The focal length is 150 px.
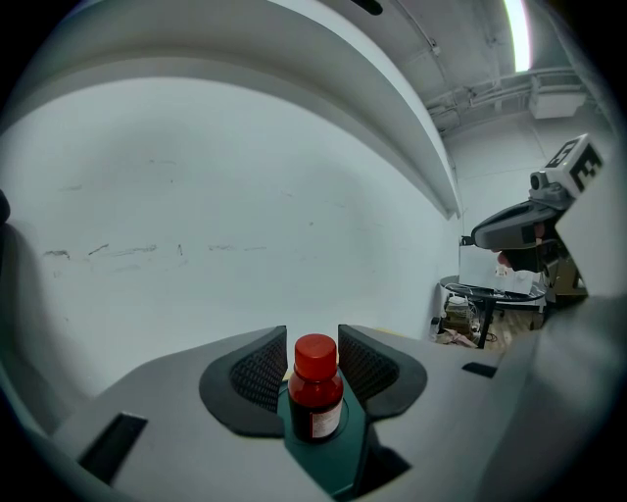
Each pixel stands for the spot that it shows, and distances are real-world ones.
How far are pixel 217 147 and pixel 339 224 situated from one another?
0.280 m

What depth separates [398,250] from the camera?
1.669 feet

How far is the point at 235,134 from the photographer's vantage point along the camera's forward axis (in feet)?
0.654

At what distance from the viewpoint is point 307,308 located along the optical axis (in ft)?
0.905

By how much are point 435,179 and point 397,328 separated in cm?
107.0

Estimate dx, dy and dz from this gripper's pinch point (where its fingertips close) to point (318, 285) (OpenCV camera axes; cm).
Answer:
(0.2, 1.5, 18.3)

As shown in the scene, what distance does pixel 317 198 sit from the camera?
0.976ft

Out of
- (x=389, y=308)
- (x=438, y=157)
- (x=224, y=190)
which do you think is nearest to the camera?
(x=224, y=190)

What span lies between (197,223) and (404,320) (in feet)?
2.489

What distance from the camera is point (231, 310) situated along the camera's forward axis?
7.83 inches

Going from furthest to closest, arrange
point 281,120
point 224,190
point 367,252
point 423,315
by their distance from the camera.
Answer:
point 423,315 > point 367,252 > point 281,120 > point 224,190

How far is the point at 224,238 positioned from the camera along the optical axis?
0.649 feet

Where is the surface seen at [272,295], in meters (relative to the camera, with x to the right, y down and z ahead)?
(-0.069, 0.073, 0.238)

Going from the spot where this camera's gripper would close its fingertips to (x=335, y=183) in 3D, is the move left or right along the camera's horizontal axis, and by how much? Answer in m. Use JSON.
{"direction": "right", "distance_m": 0.043}

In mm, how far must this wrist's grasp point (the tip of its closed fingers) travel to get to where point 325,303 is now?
201

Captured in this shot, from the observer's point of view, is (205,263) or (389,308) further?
(389,308)

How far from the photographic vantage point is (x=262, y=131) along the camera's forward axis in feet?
0.743

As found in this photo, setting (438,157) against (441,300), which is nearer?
(438,157)

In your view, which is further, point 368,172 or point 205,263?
point 368,172

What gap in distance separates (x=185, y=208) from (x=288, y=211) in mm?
164

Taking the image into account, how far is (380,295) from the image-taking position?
1.414 feet

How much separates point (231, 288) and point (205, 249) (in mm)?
69

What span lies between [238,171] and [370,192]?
36.4 cm

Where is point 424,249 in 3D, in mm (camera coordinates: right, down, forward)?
(631, -15, 727)

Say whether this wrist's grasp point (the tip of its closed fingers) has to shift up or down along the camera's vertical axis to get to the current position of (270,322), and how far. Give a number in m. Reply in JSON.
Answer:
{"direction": "down", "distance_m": 0.066}

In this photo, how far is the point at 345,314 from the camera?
0.337 metres

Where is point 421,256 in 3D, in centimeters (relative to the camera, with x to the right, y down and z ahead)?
(57.8, 2.3, 68.9)
